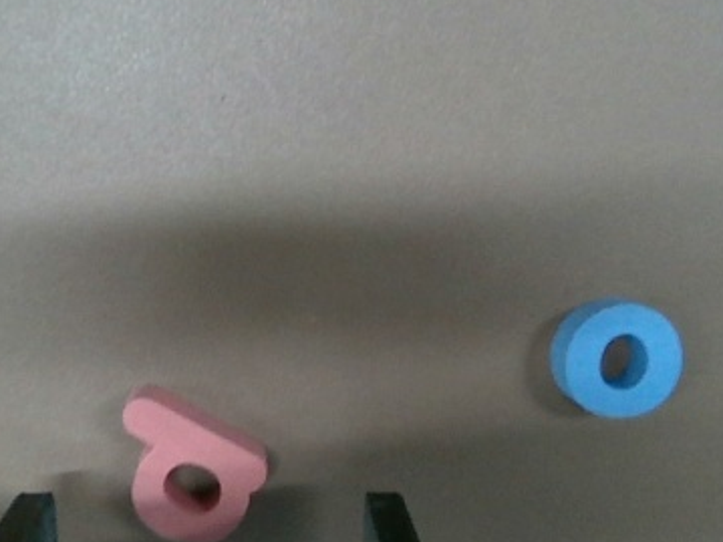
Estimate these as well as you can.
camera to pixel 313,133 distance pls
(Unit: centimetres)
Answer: 15.7 centimeters.
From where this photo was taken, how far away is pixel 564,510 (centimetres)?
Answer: 18.0 centimeters.
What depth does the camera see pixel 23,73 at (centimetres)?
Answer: 14.5 centimeters.
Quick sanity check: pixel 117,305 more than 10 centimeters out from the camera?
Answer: Yes.
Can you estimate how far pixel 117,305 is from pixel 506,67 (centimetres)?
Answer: 9.3 centimeters.
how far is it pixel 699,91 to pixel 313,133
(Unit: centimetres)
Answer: 8.0 centimeters.
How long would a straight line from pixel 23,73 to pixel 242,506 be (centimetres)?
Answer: 9.8 centimeters.
